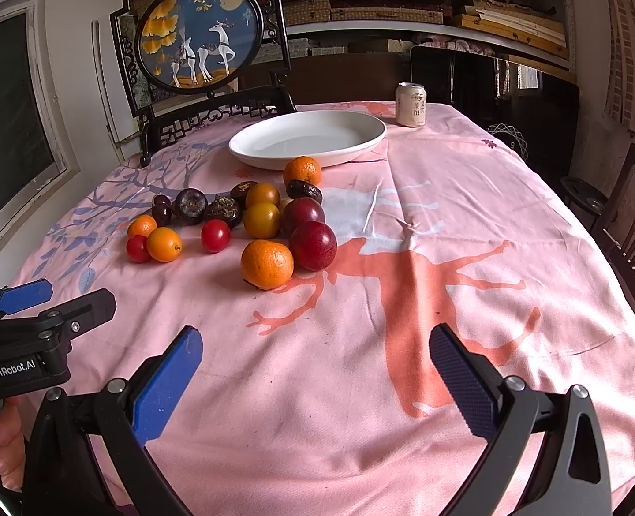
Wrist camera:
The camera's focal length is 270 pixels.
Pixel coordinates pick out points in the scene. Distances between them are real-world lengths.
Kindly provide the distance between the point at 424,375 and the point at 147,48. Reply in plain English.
In the real scene, the point at 424,375 and the point at 147,48 are separated by 29.2 inches, point to point.
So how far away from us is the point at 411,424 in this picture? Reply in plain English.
The estimated depth of the point at 411,424 from the camera is 4.9 inches.
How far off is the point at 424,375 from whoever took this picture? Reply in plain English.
Looking through the camera, the point at 424,375 is about 5.7 inches away.
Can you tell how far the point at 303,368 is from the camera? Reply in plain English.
The point at 303,368 appears at a camera distance of 6.3 inches.
